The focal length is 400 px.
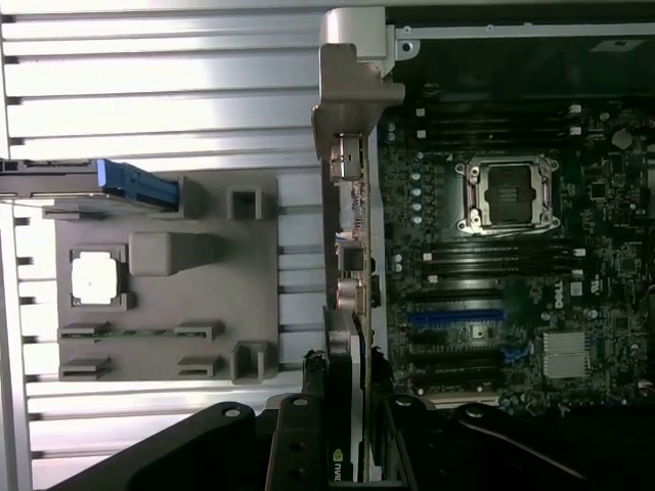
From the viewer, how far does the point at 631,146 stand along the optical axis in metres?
0.39

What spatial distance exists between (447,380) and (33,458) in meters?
0.43

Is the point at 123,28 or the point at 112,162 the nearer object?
the point at 112,162

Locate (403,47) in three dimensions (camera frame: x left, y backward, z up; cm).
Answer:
(-4.6, -24.0, 12.2)

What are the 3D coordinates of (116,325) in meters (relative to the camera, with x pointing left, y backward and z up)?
(0.210, -0.398, -0.075)

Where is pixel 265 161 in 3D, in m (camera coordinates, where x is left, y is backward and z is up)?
(0.061, -0.405, 0.090)

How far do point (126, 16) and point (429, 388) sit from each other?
47.6 centimetres

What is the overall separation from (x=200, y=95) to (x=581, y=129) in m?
0.38

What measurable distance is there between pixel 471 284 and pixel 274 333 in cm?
20.0

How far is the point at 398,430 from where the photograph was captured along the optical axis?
0.09 meters

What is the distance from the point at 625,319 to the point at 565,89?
234 mm

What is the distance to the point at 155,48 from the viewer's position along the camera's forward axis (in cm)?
39.9

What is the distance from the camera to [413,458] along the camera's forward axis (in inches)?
3.11

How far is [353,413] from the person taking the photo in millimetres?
133

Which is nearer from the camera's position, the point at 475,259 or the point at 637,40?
the point at 637,40

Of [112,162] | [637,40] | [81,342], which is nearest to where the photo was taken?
[112,162]

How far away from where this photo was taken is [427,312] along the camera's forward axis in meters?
0.39

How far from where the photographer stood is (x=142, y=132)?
0.40 m

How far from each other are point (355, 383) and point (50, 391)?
414 millimetres

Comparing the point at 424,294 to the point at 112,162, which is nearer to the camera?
the point at 112,162

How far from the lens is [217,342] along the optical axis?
0.40m

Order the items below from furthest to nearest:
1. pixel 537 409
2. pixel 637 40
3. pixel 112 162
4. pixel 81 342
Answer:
pixel 537 409 → pixel 81 342 → pixel 637 40 → pixel 112 162

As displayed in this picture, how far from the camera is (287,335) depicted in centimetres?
41.0
